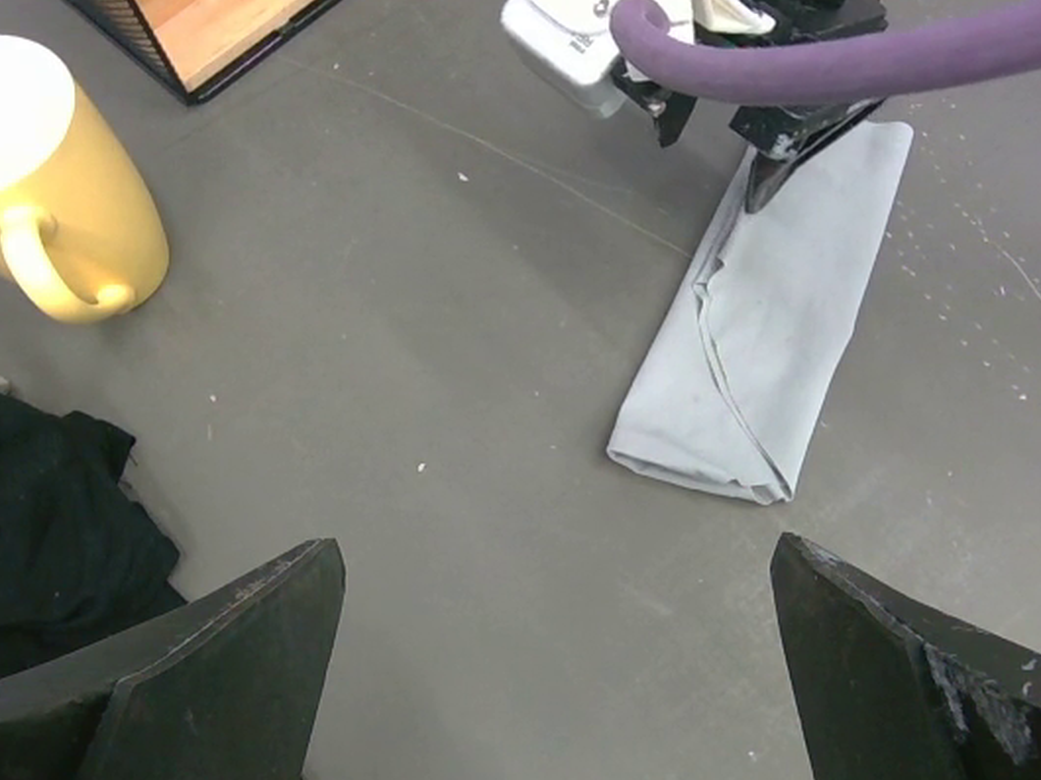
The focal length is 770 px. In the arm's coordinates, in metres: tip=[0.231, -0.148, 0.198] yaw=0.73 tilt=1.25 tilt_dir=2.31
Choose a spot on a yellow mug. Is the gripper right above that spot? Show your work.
Yellow mug: at (20, 173)
Spot straight below the gripper: (568, 669)
Offset right in the image ≈ -0.200 m
Offset up in the image ≈ 0.164 m
Image right, in the arm's axes = (cos(yaw), sin(yaw)) = (cos(0.73), sin(0.73)) = (0.745, 0.667)
Image up, in the arm's axes = (-sin(yaw), cos(yaw)) = (-0.667, 0.745)
Move = offset right × image right + offset up × image up = -0.200 × (0.745, 0.667) + 0.164 × (-0.667, 0.745) = (-0.258, -0.011) m
Goal = tip + move = (0.231, -0.148) + (-0.258, -0.011) = (-0.027, -0.159) m
Length of the move = √((-0.258)² + (-0.011)²) = 0.258 m
Lined up (within 0.02 m)? 0.258 ≥ 0.02, so no
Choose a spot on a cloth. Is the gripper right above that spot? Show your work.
Cloth: at (723, 403)
Spot straight below the gripper: (568, 669)
Offset right in the image ≈ 0.072 m
Offset up in the image ≈ 0.117 m
Image right, in the arm's axes = (cos(yaw), sin(yaw)) = (cos(0.73), sin(0.73)) = (0.745, 0.667)
Image up, in the arm's axes = (-sin(yaw), cos(yaw)) = (-0.667, 0.745)
Move = offset right × image right + offset up × image up = 0.072 × (0.745, 0.667) + 0.117 × (-0.667, 0.745) = (-0.024, 0.135) m
Goal = tip + move = (0.231, -0.148) + (-0.024, 0.135) = (0.207, -0.013) m
Length of the move = √((-0.024)² + 0.135²) = 0.137 m
Lined up (within 0.02 m)? 0.137 ≥ 0.02, so no
